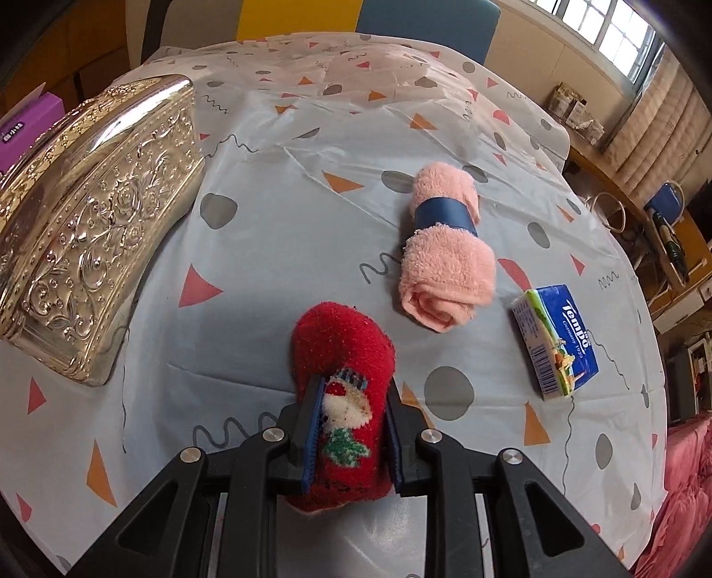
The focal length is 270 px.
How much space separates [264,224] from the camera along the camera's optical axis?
166mm

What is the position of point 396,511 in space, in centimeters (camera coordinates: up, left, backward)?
(-9.5, -2.2, -10.2)

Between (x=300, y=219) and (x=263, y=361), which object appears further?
(x=300, y=219)

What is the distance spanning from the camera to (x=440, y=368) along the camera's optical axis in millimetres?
141

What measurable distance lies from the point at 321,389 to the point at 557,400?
6.45 inches

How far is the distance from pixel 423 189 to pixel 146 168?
16.7cm

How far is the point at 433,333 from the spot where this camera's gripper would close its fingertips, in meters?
0.06

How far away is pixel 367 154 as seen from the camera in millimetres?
218

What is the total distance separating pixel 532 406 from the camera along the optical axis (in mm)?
138

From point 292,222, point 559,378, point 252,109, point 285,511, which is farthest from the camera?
point 252,109

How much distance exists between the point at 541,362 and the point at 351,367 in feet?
0.42

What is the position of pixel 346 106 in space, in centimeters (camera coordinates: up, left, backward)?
(25.5, 0.3, -27.1)

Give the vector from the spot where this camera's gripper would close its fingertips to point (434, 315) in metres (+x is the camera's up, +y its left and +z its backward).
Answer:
(0.034, -0.046, -0.018)

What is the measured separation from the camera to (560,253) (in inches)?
8.41

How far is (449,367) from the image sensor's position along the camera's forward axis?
0.14 meters

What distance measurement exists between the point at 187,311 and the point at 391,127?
24.4cm

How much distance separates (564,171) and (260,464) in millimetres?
1008

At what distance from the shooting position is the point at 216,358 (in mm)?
123

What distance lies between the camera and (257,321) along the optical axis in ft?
0.45

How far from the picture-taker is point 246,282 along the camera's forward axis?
0.15m

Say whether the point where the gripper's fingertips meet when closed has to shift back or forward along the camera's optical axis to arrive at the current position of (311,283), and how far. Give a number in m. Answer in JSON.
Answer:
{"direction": "forward", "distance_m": 0.024}

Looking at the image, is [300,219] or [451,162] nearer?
[300,219]

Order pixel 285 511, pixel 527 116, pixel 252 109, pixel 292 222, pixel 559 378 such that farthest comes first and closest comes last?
pixel 527 116, pixel 252 109, pixel 292 222, pixel 559 378, pixel 285 511

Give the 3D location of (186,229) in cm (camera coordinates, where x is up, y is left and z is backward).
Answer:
(5.2, 10.5, -14.8)

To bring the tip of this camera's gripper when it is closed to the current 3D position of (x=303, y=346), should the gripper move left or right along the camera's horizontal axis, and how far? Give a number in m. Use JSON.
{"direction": "left", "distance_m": 0.021}

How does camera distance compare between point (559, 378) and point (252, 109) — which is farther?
point (252, 109)
